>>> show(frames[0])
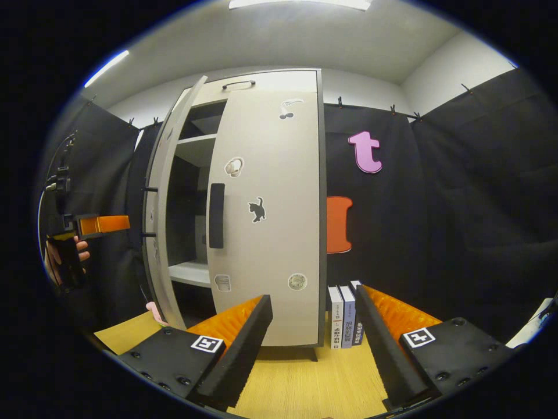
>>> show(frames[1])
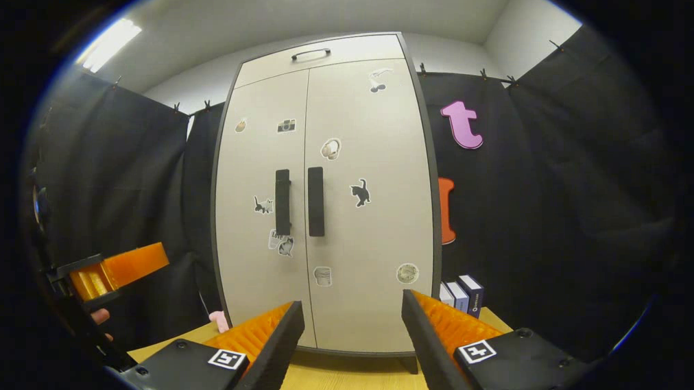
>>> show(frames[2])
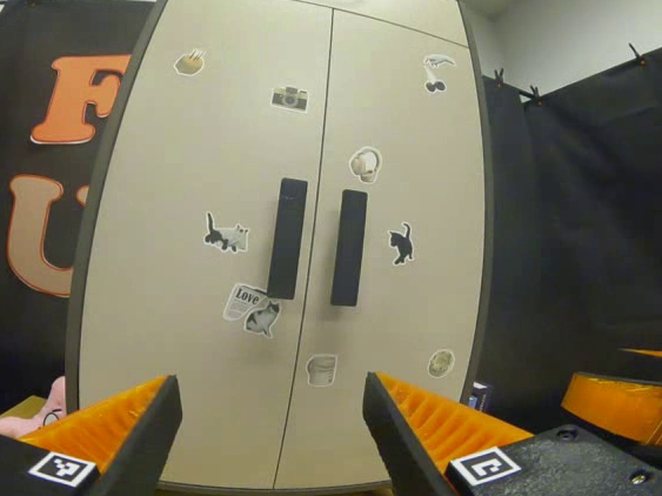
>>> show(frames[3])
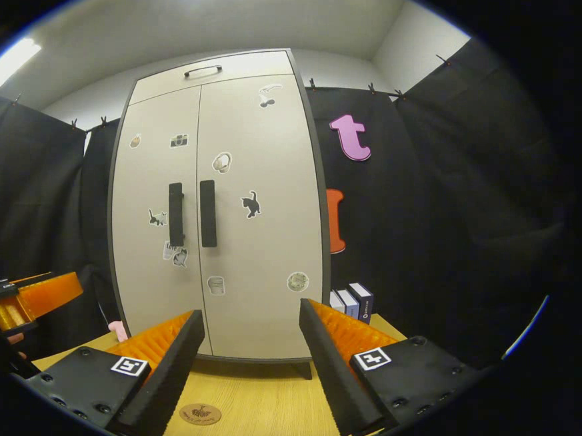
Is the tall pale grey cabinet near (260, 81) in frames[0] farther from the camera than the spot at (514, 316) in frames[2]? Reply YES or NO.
NO.
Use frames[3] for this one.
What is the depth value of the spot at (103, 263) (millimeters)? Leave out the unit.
814
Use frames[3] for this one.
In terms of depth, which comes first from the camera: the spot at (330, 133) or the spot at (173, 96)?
spot at (173, 96)
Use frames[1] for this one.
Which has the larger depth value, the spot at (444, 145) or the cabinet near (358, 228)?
spot at (444, 145)
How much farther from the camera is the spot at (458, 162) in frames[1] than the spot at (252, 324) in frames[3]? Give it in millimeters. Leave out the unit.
472
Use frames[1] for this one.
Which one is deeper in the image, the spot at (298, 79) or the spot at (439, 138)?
spot at (439, 138)
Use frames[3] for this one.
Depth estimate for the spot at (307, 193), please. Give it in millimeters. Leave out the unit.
434
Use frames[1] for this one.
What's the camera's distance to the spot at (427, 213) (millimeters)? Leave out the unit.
402
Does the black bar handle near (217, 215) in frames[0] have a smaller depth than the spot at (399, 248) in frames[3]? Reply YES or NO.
YES.
